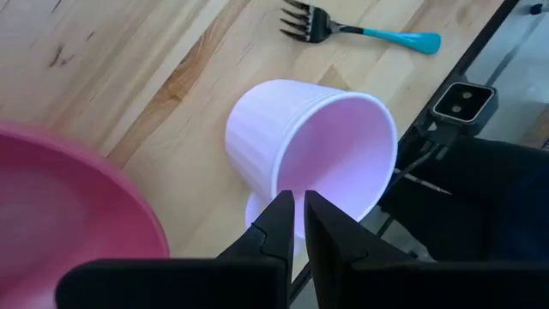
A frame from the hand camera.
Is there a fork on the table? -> Yes, a fork is lying on the table.
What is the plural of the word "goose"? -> The plural of "goose" is "geese".
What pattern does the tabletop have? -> The tabletop has a wood grain pattern with light and darker brown strips.
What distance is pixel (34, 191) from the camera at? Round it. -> 0.16 m
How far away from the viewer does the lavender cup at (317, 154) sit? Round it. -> 0.22 m
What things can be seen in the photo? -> A cup, a fork, a pink bowl-like object, a wooden table, black gripper fingers and a small dark device.
